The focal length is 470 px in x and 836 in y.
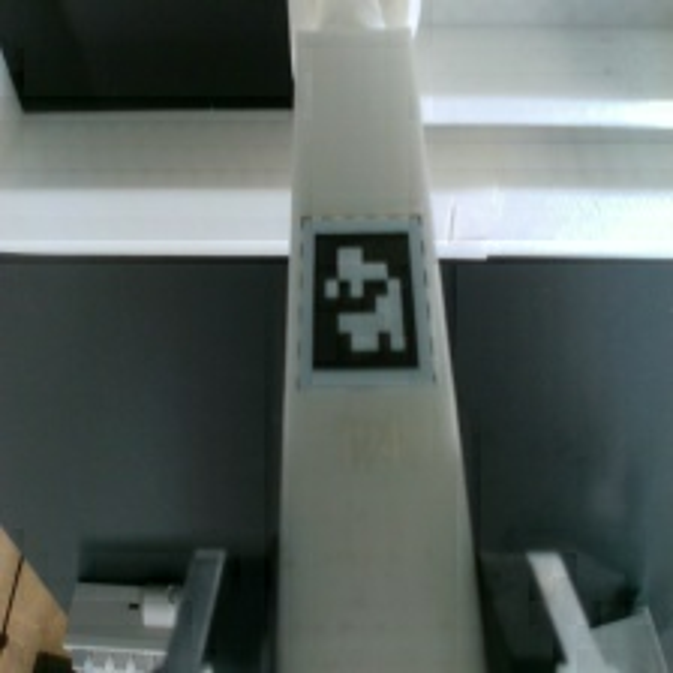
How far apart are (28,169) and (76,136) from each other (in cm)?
2.0

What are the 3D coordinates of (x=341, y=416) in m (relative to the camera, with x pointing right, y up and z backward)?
(0.000, -0.008, -0.079)

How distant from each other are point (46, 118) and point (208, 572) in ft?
0.608

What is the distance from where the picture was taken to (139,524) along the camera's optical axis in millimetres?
378

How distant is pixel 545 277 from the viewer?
0.795ft

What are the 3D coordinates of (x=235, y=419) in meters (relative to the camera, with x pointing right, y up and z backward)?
(-0.069, -0.032, -0.309)

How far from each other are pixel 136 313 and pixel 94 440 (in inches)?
3.64

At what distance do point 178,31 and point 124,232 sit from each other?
0.051 metres

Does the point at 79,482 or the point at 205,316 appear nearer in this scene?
the point at 205,316

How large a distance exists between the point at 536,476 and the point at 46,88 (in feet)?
1.005

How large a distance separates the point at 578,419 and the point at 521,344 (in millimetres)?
59

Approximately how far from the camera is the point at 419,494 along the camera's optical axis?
76mm

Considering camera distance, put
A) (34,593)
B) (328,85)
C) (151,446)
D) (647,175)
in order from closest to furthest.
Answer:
(328,85)
(647,175)
(151,446)
(34,593)

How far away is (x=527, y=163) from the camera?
182 mm

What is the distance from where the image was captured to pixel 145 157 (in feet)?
0.643

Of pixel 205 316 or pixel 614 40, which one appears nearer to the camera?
pixel 614 40

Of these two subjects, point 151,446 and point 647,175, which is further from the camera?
point 151,446

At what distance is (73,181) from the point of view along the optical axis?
19.3cm

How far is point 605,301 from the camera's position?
248mm

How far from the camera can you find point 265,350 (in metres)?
0.277

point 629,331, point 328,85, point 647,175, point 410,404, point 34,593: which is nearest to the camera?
point 410,404

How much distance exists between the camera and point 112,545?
0.396 meters

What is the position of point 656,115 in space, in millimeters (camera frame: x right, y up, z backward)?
(120, 46, -182)
